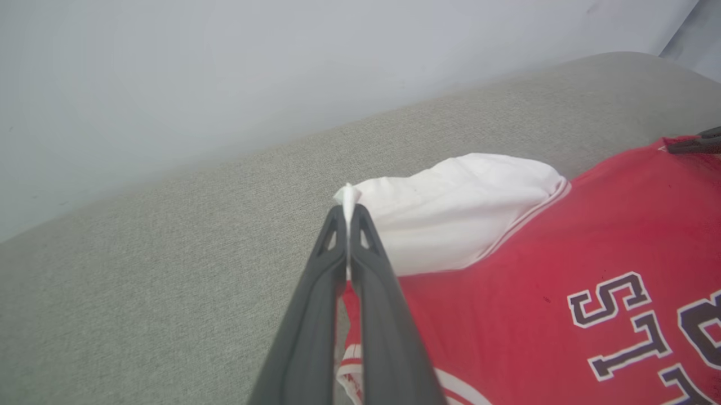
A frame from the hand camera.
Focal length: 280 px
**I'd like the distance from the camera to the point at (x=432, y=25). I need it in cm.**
46.1 cm.

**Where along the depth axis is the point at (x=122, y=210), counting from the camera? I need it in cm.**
28.7 cm.

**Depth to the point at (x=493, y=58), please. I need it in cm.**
56.6 cm.

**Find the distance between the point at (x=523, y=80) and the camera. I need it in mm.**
424 mm.

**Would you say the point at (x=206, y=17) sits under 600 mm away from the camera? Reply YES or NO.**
YES.

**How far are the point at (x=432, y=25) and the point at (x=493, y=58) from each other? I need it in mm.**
186 mm.

